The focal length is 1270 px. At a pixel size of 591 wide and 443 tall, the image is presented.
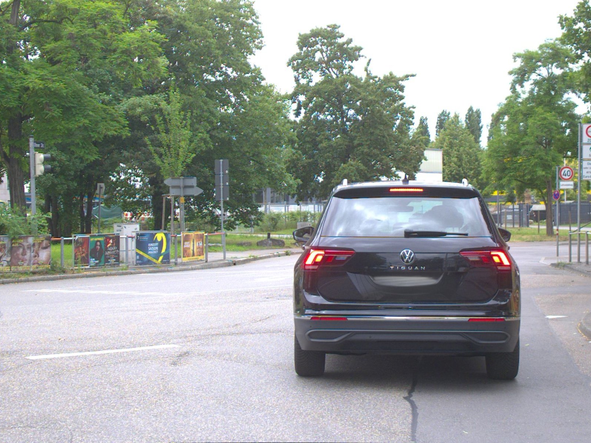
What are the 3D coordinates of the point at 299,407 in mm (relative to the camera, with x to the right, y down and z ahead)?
(30, 1286, 8814)

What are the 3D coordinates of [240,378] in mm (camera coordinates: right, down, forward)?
(-450, 1280, 10410)

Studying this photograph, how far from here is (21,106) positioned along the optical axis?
1429 inches

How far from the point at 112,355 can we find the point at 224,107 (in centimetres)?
4347

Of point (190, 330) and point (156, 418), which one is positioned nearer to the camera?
point (156, 418)

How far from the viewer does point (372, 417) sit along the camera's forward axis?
340 inches

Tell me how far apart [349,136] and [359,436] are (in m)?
60.9

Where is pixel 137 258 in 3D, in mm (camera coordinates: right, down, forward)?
(-4775, 1102, 38119)

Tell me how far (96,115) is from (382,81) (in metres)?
33.9

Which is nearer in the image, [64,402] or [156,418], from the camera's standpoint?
[156,418]

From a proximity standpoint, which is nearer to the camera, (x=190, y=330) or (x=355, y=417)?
(x=355, y=417)

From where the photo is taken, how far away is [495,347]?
370 inches

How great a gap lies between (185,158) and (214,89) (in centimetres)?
485

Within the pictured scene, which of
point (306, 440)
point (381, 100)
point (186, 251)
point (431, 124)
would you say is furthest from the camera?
point (431, 124)

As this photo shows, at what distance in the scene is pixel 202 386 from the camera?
386 inches

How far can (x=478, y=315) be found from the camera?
9406 millimetres

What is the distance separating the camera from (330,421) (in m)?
8.29

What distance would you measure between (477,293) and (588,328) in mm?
5609

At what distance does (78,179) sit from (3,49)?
16013mm

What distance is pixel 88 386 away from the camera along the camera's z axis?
32.6ft

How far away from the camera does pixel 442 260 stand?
9.45 m

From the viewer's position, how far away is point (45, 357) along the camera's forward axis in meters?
12.1

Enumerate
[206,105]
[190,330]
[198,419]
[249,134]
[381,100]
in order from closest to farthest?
[198,419], [190,330], [206,105], [249,134], [381,100]
